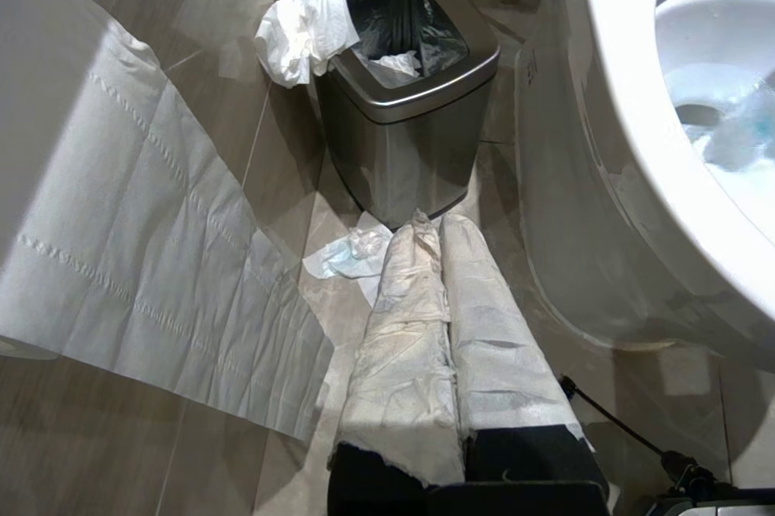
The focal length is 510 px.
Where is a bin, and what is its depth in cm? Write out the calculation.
Pixel: (410, 129)
Edges: (320, 104), (491, 85)
Size in pixels = √((491 − 320)² + (104 − 85)²) = 172 px
True size ≈ 21.1 cm
Depth = focal length × true size ÷ size in pixels = 510 × 21.1 ÷ 172 = 62.6 cm
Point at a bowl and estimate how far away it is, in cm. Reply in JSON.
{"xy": [622, 112], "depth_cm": 37.7}
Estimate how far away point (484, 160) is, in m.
0.90
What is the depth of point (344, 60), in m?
0.57
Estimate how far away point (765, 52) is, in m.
0.54
